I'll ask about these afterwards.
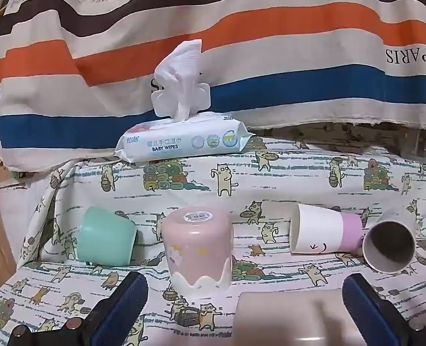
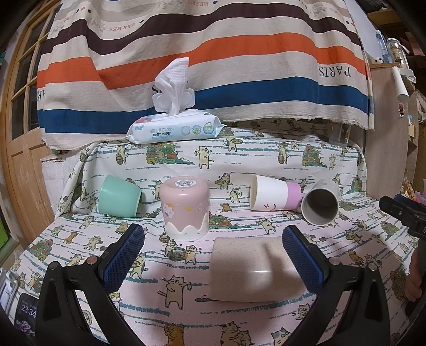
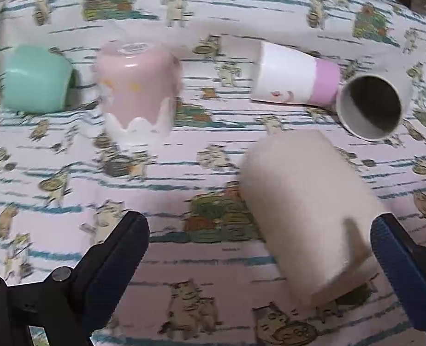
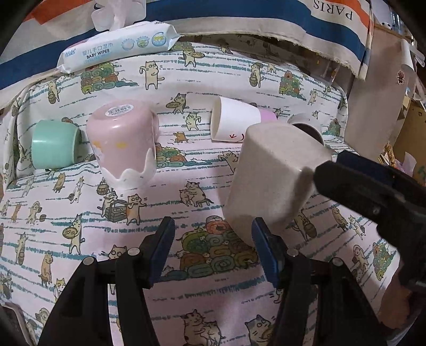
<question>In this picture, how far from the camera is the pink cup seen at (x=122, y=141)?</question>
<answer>Somewhere near 0.147 meters.</answer>
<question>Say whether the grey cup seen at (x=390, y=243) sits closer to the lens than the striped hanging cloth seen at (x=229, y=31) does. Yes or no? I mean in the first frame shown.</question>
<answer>yes</answer>
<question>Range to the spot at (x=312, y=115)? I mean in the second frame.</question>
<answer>Looks like 0.352 meters.</answer>
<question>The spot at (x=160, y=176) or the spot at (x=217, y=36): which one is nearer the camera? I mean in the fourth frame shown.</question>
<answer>That would be the spot at (x=160, y=176).</answer>
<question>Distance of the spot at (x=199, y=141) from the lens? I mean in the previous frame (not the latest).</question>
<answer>Roughly 0.296 meters from the viewpoint.</answer>
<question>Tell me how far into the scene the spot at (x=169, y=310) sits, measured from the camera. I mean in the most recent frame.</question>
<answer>0.100 meters from the camera.</answer>
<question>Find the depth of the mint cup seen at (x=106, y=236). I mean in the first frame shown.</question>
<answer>It's about 0.319 meters away.</answer>
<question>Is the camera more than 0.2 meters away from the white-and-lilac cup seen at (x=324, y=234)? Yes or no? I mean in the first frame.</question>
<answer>yes</answer>
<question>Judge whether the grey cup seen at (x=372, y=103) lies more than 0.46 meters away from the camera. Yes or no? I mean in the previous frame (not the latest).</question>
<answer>no</answer>
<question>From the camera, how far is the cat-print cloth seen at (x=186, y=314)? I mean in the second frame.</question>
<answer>Around 0.131 meters.</answer>
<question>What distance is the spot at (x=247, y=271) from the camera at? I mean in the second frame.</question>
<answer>It's roughly 0.129 meters from the lens.</answer>
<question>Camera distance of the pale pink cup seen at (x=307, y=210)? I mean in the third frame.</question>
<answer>Roughly 0.150 meters.</answer>
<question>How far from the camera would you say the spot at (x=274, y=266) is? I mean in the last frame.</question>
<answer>0.069 meters or so.</answer>
